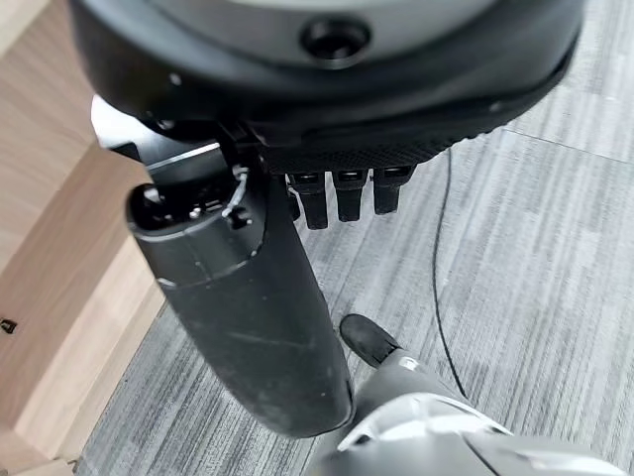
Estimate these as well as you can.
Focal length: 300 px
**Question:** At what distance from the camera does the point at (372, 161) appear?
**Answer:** 7.2 cm

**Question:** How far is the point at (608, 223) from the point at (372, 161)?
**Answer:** 75.5 cm

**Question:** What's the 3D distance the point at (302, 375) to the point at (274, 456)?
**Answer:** 58.4 cm

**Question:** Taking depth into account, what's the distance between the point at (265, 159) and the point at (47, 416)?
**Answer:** 74.8 cm

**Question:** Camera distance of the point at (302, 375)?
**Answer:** 8.3 cm

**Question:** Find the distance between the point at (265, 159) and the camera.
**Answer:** 6.6 cm

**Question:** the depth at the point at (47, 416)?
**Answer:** 53.9 cm

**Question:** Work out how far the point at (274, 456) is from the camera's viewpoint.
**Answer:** 54.9 cm

